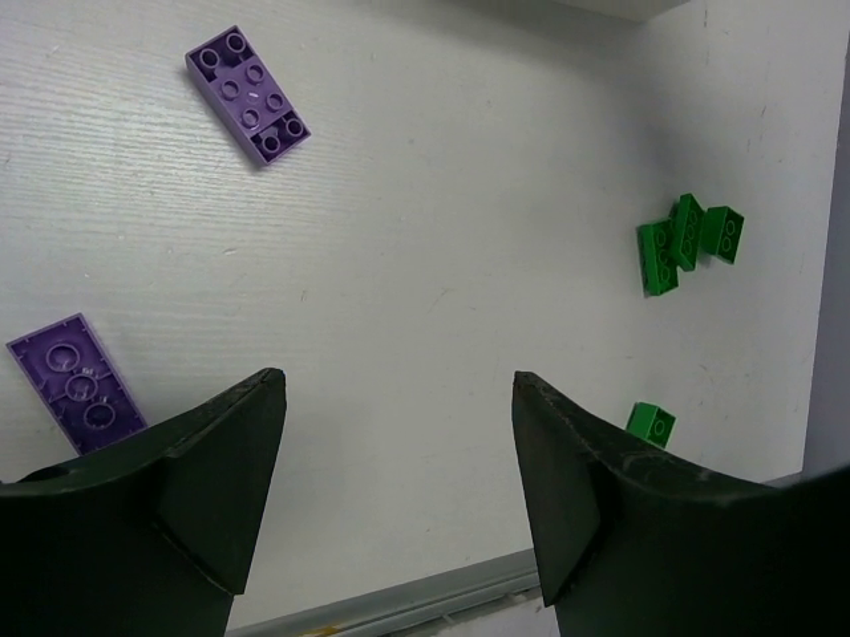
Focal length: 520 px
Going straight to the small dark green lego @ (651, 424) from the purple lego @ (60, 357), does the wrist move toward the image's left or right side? right
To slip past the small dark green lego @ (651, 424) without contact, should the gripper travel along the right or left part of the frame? left
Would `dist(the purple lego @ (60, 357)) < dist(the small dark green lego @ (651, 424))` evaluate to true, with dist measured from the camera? yes
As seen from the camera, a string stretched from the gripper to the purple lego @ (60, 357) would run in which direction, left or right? left
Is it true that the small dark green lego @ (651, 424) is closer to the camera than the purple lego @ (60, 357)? no
